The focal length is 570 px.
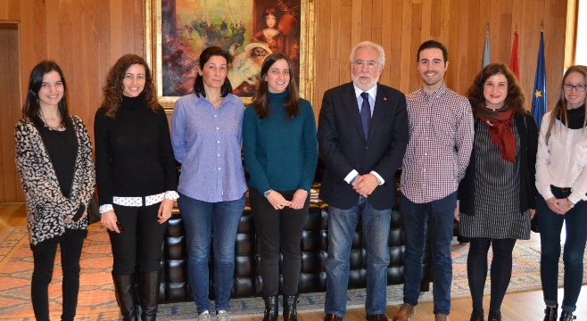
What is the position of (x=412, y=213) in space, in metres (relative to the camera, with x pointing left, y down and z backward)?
(-0.69, 0.31, -3.30)

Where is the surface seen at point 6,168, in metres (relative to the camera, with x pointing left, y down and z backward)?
(3.57, 0.11, -7.21)

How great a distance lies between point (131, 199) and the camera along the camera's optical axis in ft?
9.65

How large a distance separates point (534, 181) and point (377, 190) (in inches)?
35.5

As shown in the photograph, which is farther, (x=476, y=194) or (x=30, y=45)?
(x=30, y=45)

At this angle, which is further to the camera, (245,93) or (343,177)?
(245,93)

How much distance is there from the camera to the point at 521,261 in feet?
16.1

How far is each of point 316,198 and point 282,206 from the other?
889 mm

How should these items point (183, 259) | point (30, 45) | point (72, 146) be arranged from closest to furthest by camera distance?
point (72, 146) < point (183, 259) < point (30, 45)

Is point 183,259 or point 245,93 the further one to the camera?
point 245,93

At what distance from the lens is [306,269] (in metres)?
3.73

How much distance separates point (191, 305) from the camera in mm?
3836

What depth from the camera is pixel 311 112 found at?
323 centimetres

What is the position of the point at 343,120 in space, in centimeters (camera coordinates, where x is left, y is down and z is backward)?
(-28, -22, -319)

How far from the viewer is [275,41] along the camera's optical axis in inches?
264

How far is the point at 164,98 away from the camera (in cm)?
648

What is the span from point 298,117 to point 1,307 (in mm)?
2400

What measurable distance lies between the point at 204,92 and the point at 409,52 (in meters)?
4.44

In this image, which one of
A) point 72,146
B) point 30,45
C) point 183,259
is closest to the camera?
point 72,146

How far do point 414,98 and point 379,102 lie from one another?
0.81ft

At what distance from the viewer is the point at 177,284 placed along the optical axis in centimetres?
358

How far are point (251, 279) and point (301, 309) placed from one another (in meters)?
0.39

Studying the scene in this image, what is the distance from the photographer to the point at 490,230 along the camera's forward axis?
318 cm
